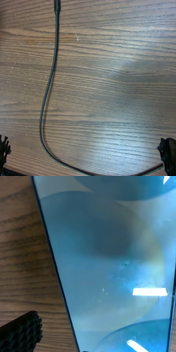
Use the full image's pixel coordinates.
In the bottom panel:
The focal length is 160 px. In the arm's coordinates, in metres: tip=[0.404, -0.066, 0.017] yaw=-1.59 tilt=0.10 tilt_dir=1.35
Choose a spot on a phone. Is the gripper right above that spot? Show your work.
Phone: at (115, 249)
Spot straight below the gripper: (111, 304)
Offset right in the image ≈ 0.001 m
Offset up in the image ≈ 0.040 m
Image right, in the arm's axes = (cos(yaw), sin(yaw)) = (cos(-1.59), sin(-1.59)) = (-0.019, -1.000)
Image up, in the arm's axes = (-sin(yaw), cos(yaw)) = (1.000, -0.019)
Move = offset right × image right + offset up × image up = 0.001 × (-0.019, -1.000) + 0.040 × (1.000, -0.019) = (0.040, -0.002) m
Target = tip + move = (0.404, -0.066) + (0.040, -0.002) = (0.444, -0.068) m
Length of the move = √(0.040² + (-0.002)²) = 0.040 m
Lined up (within 0.02 m)? 0.040 ≥ 0.02, so no
